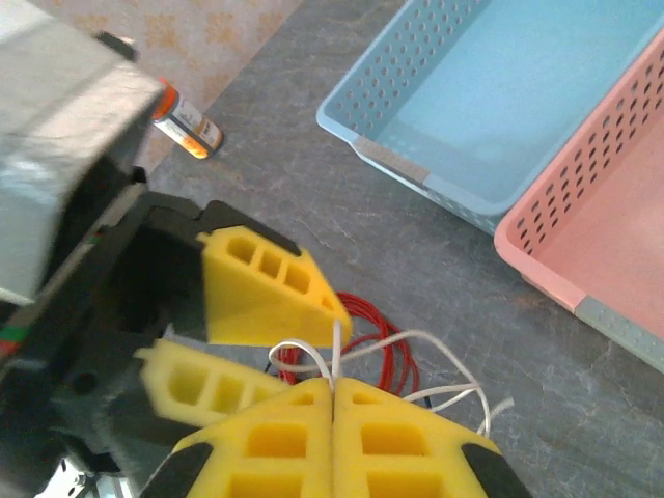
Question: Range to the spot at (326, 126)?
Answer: 37.1 cm

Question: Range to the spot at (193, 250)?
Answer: 13.5 cm

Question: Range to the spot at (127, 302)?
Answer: 13.2 cm

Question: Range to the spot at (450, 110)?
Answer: 41.2 cm

